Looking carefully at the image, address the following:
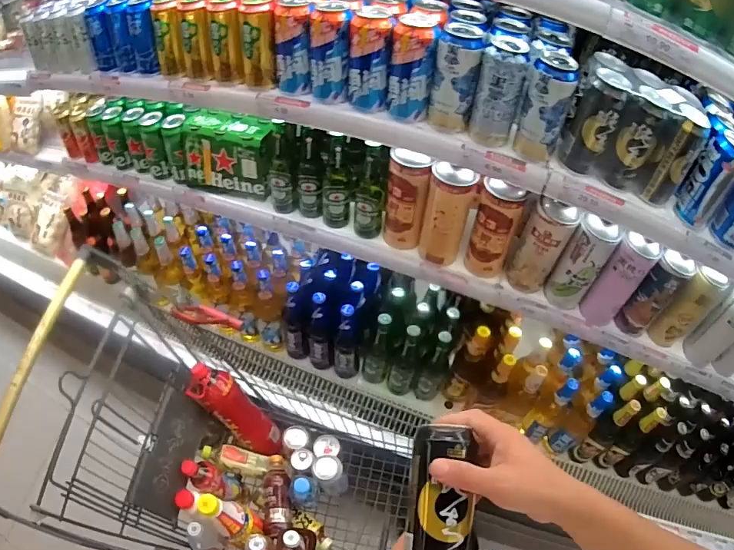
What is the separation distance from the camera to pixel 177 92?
0.78 m

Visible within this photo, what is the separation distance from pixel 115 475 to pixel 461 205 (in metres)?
0.78

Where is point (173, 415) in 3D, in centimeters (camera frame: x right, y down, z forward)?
(-39.7, 27.8, 87.4)

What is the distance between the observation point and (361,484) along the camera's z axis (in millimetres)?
1011

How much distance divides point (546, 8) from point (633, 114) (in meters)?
0.19

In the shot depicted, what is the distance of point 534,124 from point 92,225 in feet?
3.59

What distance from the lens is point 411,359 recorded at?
101.9 cm

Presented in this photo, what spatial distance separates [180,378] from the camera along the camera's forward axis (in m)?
0.90

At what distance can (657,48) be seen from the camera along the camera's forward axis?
442mm

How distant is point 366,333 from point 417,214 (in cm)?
35.7

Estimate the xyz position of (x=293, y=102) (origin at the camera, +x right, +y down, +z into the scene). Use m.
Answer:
(-0.120, -0.288, 0.739)

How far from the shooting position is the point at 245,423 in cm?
96.6

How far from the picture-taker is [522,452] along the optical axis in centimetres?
39.0

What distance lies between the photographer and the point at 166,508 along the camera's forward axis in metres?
0.79

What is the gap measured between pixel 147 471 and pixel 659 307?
100.7cm

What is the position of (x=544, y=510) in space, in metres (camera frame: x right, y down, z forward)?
(0.163, 0.210, 0.367)

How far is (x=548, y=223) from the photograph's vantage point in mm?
747
